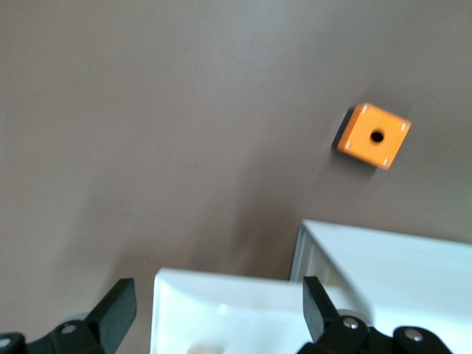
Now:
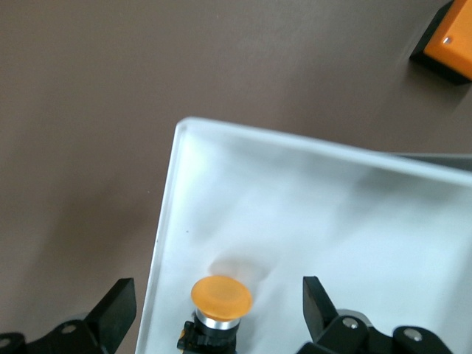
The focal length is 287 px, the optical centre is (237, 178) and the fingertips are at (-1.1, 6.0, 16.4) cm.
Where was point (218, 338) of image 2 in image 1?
out of view
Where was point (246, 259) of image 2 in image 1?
[209, 345]
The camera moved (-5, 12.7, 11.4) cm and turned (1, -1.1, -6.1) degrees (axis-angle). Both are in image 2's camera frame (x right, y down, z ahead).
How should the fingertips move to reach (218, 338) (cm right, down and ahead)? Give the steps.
In image 1: out of view, so can't triangulate
Depth by eye ≈ 17.1 cm
Right of the camera ≈ -1.1 cm
Down from the camera ≈ 9.7 cm
From the fingertips = (right, down, depth) - fingertips = (-1.1, 9.7, 17.1) - (-1.1, 6.0, 16.4) = (0.0, 3.7, 0.7) cm
Between the fingers? no
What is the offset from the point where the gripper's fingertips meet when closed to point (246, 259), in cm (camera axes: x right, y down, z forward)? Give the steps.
In image 1: (209, 345)
Lens distortion: small
Without the rotation = (209, 345) rotated by (-1, 1.1, 6.1) degrees = (196, 348)
Disparity in y = 348 - 259 = 89 px
Pixels from centre = 348 - 178 = 170 px
Depth = (focal length · move down - pixels from centre · move ahead) / disparity = (287 · 12.7 - 170 · 11.4) / 89 = (3644.9 - 1938) / 89 = 1706.9 / 89 = 19.2 cm
Right of the camera = (x - centre x) · depth / focal length = (246 - 237) · 19.2 / 287 = 0.6 cm
Down from the camera = (y - centre y) · depth / focal length = (259 - 178) · 19.2 / 287 = 5.4 cm
From the fingertips = (right, down, depth) - fingertips = (0.6, 5.4, 19.2) - (-1.1, 6.0, 16.4) = (1.7, -0.6, 2.8) cm
Between the fingers? no
